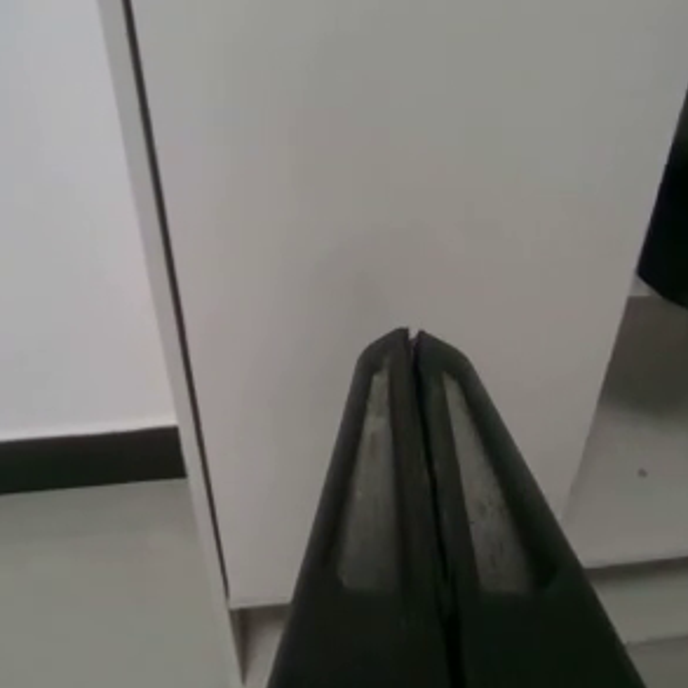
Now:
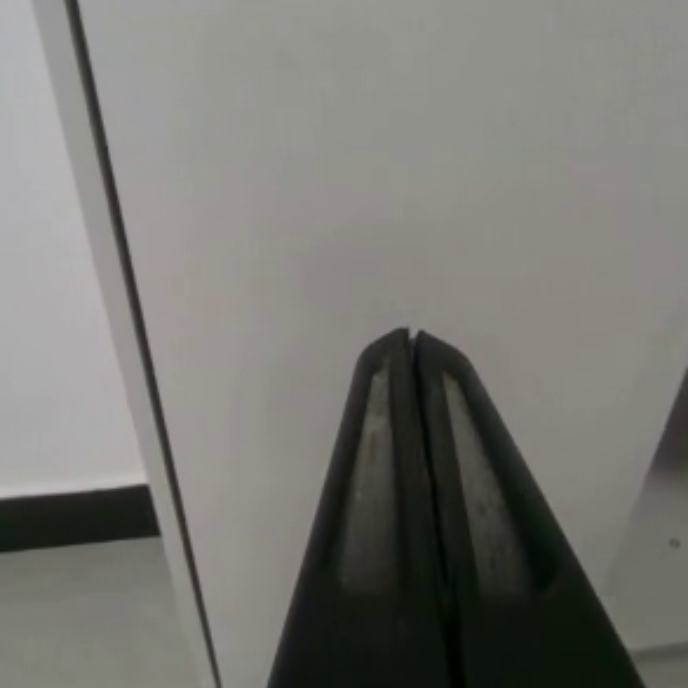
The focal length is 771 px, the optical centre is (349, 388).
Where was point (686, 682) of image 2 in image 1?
[646, 602]
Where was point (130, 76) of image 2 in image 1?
[171, 6]
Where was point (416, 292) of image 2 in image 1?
[400, 199]
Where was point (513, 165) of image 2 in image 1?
[477, 89]
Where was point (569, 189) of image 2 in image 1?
[524, 110]
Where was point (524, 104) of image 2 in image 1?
[485, 36]
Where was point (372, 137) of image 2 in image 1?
[362, 62]
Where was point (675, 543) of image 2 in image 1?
[642, 472]
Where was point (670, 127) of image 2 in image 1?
[606, 59]
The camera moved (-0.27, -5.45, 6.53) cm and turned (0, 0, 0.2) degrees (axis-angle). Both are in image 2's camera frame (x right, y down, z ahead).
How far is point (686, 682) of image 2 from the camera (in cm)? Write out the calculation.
In image 1: (646, 602)
Lens distortion: small
Corrected for the turn = (646, 602) rotated by (0, 0, -0.2) degrees = (647, 601)
Shift in y = 601 - 682 = -81 px
Pixels from centre = 601 - 388 = 213 px
Depth = (focal length * move down - pixels from centre * move ahead) / shift = (771 * (-5.45) - 213 * 6.53) / (-81) = (-4201.95 - 1390.89) / (-81) = -5592.84 / (-81) = 69.0 cm
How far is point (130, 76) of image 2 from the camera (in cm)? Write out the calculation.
In image 1: (171, 6)
Lens distortion: small
Corrected for the turn = (171, 6) rotated by (0, 0, -0.2) degrees = (170, 7)
Shift in y = 7 - 76 = -69 px
Pixels from centre = 7 - 388 = -381 px
Depth = (focal length * move down - pixels from centre * move ahead) / shift = (771 * (-5.45) - (-381) * 6.53) / (-69) = (-4201.95 - (-2487.93)) / (-69) = -1714.02 / (-69) = 24.8 cm
